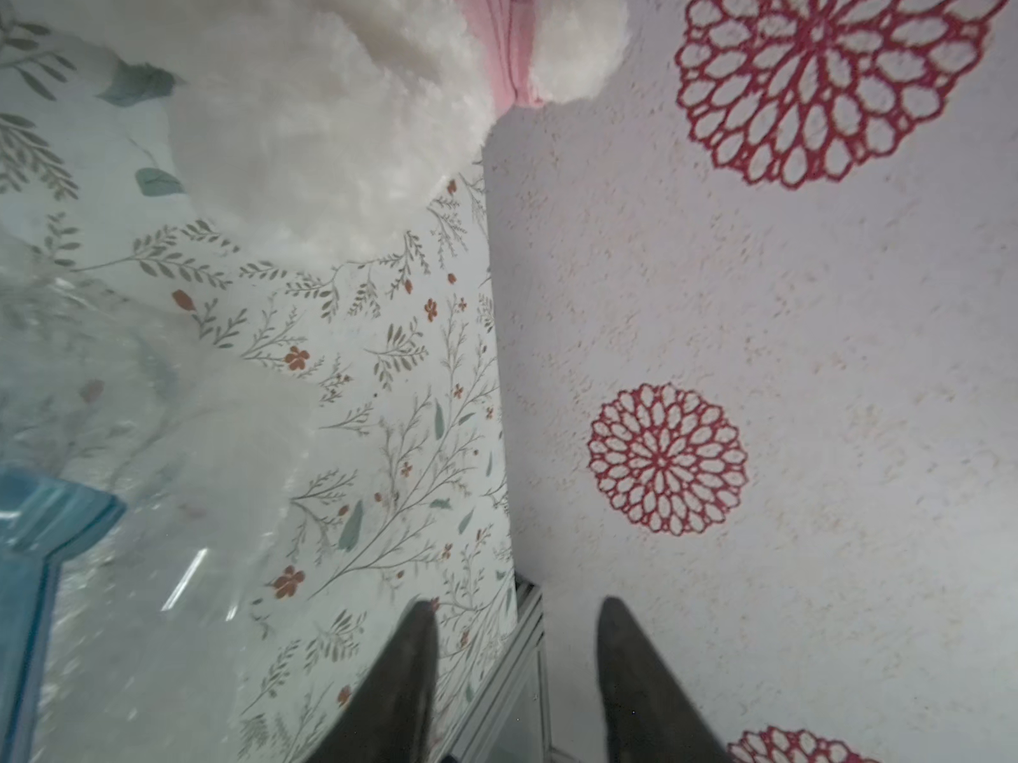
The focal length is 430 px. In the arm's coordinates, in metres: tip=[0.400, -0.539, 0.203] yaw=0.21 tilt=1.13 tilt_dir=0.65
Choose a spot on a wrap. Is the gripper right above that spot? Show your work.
Wrap: pixel (140, 395)
Where the gripper would land: (131, 488)
Error right in the image ≈ 0.005 m
Error up in the image ≈ 0.037 m
Image right, in the arm's axes = (cos(yaw), sin(yaw)) = (cos(0.21), sin(0.21)) = (0.978, 0.208)
Image up, in the arm's axes = (-sin(yaw), cos(yaw)) = (-0.208, 0.978)
Move = error right · image right + error up · image up = 0.005 · (0.978, 0.208) + 0.037 · (-0.208, 0.978) = (-0.003, 0.037) m
New position = tip + move = (0.400, -0.539) + (-0.003, 0.037) = (0.397, -0.502) m
Distance to move = √((-0.003)² + 0.037²) = 0.037 m
Lined up (within 0.02 m)? 0.037 ≥ 0.02, so no
